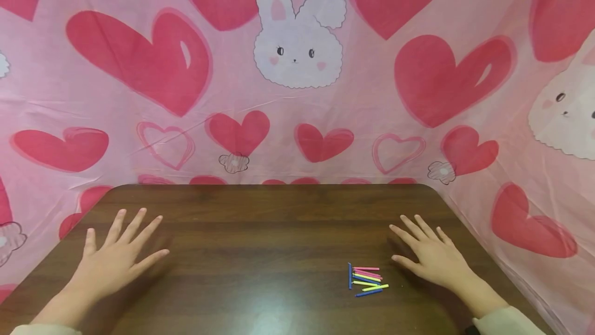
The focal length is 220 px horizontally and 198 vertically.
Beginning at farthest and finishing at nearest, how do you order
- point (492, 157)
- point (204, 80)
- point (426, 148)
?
point (426, 148)
point (492, 157)
point (204, 80)

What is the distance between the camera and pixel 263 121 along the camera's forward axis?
1.737 feet

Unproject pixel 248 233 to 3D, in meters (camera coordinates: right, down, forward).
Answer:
(-0.121, 0.184, 0.529)

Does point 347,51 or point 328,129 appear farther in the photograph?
point 328,129

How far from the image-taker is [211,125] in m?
0.525

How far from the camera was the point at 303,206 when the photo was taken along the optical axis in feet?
2.016

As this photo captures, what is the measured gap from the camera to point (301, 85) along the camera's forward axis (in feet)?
1.539

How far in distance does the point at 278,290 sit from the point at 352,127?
43.4 centimetres

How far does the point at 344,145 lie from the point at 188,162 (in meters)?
0.439

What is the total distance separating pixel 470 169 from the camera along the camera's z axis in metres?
0.569

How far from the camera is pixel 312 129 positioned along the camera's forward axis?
543mm

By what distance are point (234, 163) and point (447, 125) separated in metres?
0.577

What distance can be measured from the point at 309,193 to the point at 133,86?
52.3 cm

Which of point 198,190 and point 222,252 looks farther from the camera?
point 198,190

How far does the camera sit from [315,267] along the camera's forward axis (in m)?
0.471

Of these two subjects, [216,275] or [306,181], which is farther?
[306,181]

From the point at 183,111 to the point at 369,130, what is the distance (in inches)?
17.89

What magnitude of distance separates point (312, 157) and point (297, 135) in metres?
0.094

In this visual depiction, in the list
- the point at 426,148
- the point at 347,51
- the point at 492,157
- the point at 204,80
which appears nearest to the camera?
the point at 347,51

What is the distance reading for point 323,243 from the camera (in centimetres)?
51.9

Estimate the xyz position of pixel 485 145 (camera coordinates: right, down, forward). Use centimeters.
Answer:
(45.4, -5.6, 52.1)

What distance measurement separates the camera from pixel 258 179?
67.2 cm

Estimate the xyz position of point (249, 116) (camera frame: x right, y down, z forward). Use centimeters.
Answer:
(-11.6, -13.3, 51.9)
